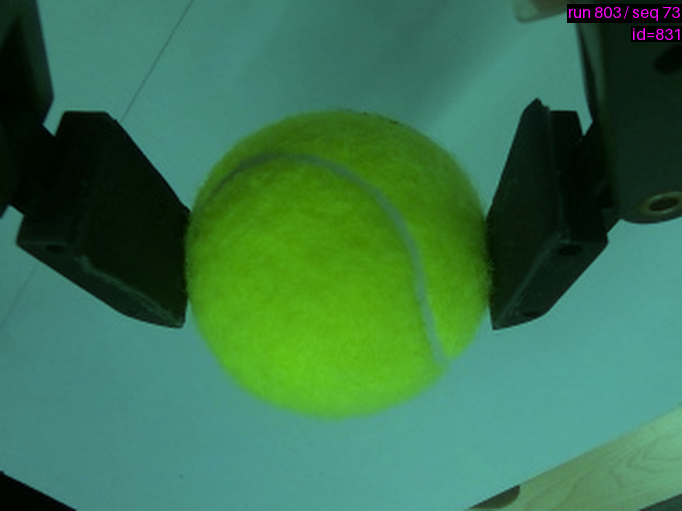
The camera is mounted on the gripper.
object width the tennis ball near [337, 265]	6.8 cm
